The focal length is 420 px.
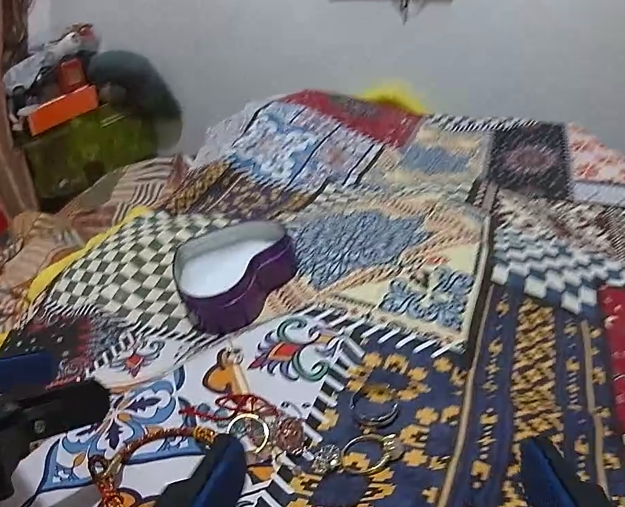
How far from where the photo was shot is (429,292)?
0.853 feet

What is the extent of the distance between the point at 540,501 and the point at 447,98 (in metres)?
1.451

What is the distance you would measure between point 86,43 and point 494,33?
152.8 cm

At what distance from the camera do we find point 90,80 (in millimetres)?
1388

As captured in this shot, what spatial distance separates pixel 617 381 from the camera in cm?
19.5

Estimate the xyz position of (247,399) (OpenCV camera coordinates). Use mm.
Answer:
(-33, 70, 198)

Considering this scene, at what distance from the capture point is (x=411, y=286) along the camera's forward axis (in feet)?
0.859

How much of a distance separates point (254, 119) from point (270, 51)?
0.952m

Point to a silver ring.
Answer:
[373, 411]

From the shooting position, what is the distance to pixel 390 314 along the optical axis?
247mm

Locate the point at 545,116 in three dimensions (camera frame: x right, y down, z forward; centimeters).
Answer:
(75.1, -49.8, 122.8)

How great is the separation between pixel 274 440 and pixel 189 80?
1.759 metres

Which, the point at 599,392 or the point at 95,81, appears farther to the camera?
the point at 95,81

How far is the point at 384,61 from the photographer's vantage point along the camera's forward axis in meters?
1.355

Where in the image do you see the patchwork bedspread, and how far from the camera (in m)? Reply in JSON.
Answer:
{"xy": [530, 374], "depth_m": 0.208}

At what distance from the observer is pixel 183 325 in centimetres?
32.0

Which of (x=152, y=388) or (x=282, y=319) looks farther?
(x=282, y=319)

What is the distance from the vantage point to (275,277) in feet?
1.070

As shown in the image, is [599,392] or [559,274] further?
[559,274]

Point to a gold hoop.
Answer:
[366, 455]
